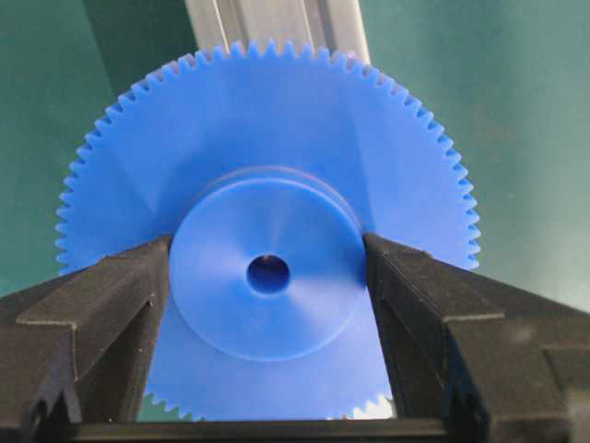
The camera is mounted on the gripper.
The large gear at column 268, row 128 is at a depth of 0.16 metres.
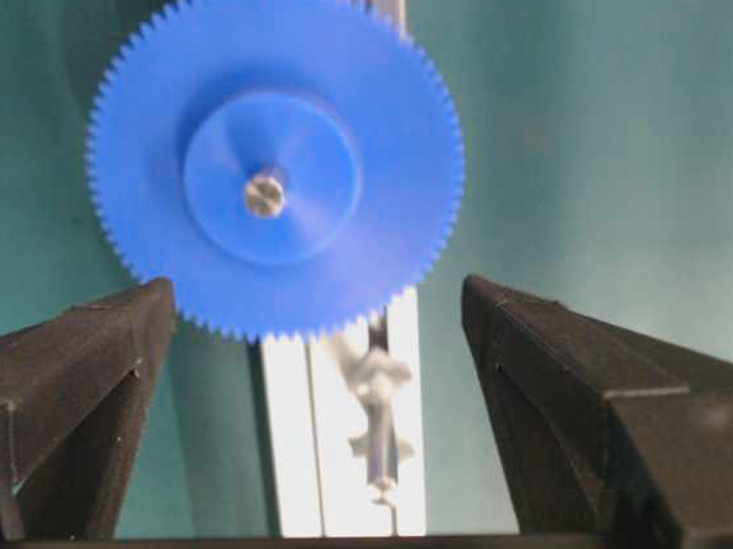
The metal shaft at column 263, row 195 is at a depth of 0.23 metres.
